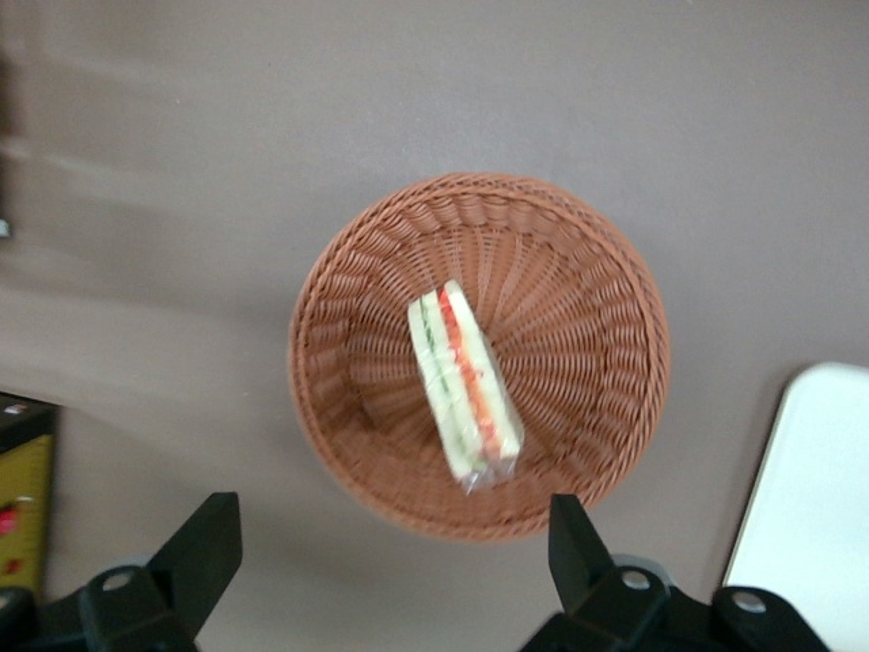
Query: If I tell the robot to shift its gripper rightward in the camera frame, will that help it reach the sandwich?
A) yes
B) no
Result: A)
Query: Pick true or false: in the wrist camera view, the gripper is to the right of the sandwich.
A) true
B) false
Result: B)
